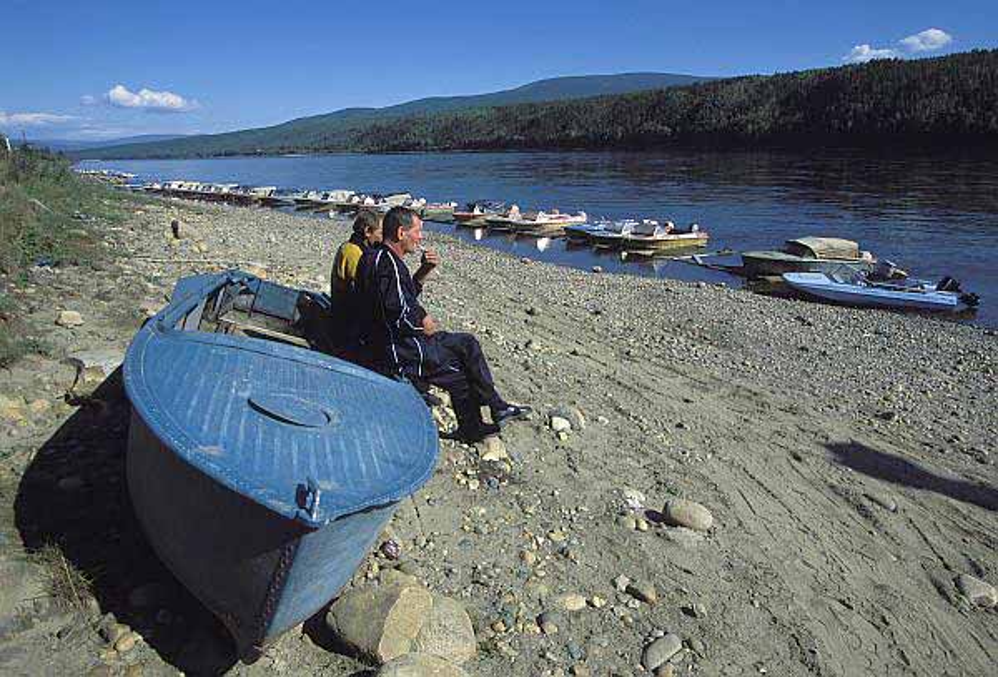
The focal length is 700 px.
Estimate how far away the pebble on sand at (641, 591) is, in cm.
474.2
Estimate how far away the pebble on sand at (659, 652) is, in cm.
423.0
